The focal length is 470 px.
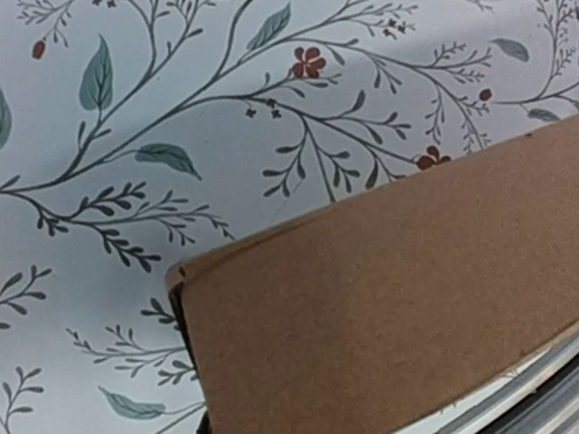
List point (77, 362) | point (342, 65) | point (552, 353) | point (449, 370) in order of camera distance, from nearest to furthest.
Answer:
point (449, 370) → point (77, 362) → point (342, 65) → point (552, 353)

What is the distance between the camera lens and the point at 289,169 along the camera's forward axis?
0.625ft

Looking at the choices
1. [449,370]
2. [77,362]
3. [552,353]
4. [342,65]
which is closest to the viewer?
[449,370]

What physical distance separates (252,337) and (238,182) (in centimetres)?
11.0

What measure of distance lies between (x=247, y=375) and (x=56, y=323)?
12.8cm

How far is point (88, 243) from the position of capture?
0.172 m

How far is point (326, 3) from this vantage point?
19.4 cm

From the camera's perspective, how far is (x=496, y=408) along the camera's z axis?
224 mm

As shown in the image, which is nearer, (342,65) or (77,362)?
(77,362)

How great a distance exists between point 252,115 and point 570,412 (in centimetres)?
25.0

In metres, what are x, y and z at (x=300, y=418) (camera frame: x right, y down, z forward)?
(0.002, 0.032, 0.069)

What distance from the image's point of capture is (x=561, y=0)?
230 millimetres

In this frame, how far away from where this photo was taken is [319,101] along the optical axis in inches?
7.61

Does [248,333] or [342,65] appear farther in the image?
[342,65]

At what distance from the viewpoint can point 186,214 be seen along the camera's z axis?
18.1 centimetres

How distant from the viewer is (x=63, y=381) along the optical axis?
17.0 cm

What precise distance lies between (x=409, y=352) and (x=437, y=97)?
0.160 m

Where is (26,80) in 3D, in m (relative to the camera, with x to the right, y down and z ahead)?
(-0.107, -0.056, 0.164)

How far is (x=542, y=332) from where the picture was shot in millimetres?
75

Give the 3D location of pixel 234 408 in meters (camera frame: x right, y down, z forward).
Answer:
(-0.008, 0.031, 0.072)

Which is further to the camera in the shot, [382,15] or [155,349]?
[382,15]

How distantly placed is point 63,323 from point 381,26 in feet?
0.622

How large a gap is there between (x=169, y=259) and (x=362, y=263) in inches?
4.16
